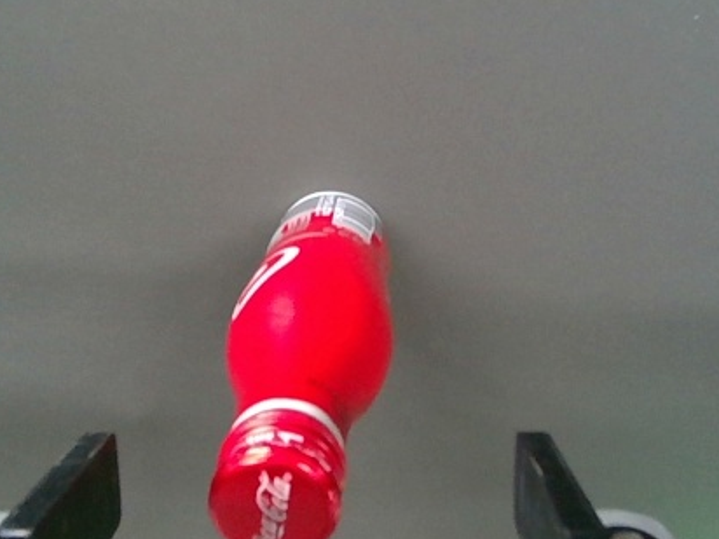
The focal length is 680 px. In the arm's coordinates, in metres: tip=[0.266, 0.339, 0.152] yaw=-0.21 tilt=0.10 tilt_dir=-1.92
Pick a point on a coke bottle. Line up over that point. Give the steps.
Coke bottle: pixel (311, 318)
Going straight down, the gripper lands at: (309, 444)
Offset right in the image ~ -0.003 m
Offset up in the image ~ 0.012 m
Image right, in the arm's axes = (cos(yaw), sin(yaw)) = (cos(-0.21), sin(-0.21)) = (0.978, -0.208)
Image up, in the arm's axes = (-sin(yaw), cos(yaw)) = (0.208, 0.978)
Move = offset right * image right + offset up * image up = -0.003 * (0.978, -0.208) + 0.012 * (0.208, 0.978) = (0.000, 0.012) m
Goal = tip + move = (0.266, 0.339) + (0.000, 0.012) = (0.266, 0.351) m
Length of the move = sqrt(0.000**2 + 0.012**2) = 0.012 m
Already lined up (within 0.02 m)? 0.012 < 0.02, so yes
